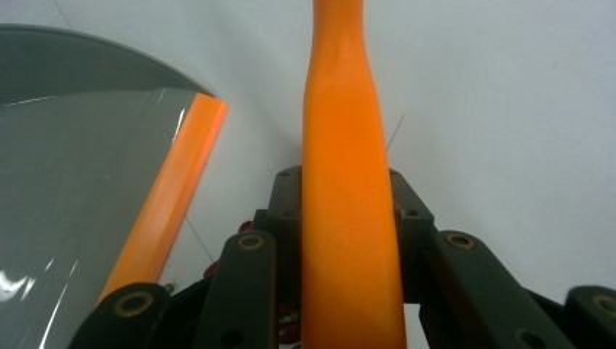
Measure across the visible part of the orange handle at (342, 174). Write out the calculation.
Real span ~ 2.2 cm
Edges: (302, 174), (387, 174)
Span in pixels = 387 - 302 = 85 px
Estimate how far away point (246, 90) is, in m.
0.17
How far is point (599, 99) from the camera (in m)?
0.17
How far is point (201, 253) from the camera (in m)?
0.14
